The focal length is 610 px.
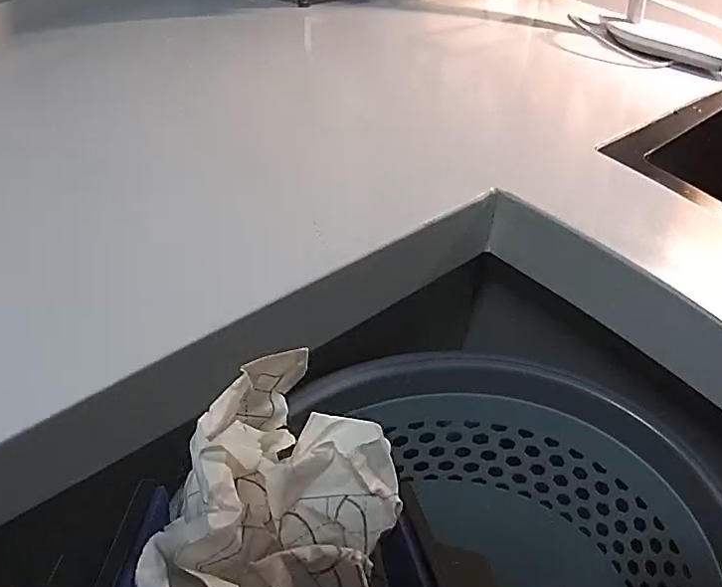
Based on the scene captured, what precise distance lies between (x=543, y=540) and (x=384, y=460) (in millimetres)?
276

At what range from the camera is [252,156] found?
305mm

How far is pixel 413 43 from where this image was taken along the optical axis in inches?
19.35

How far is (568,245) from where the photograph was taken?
0.901 ft

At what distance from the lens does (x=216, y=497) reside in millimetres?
91

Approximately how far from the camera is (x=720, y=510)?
0.756 feet

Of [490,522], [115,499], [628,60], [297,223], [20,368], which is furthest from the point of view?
[628,60]

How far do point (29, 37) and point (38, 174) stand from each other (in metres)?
0.37

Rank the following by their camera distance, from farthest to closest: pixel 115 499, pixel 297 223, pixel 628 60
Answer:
pixel 628 60 → pixel 297 223 → pixel 115 499

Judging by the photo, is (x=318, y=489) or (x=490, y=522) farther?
(x=490, y=522)

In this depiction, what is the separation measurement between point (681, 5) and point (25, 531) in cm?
86.9

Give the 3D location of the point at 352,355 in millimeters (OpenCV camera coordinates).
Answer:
(-4, 29, 289)

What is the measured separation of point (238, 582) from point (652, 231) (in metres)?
0.26

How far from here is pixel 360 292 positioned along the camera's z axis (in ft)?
0.83

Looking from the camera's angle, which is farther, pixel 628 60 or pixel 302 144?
pixel 628 60

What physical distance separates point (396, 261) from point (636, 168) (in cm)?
17.6

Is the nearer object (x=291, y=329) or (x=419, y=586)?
(x=419, y=586)

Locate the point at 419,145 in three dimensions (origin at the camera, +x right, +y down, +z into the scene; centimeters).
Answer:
(3.3, -8.0, 32.6)

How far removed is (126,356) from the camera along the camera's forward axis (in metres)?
0.19

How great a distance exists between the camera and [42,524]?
193 mm

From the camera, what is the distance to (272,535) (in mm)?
91

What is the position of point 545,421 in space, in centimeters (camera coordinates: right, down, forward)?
(9.5, 6.3, 29.6)

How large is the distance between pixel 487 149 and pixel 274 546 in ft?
0.92
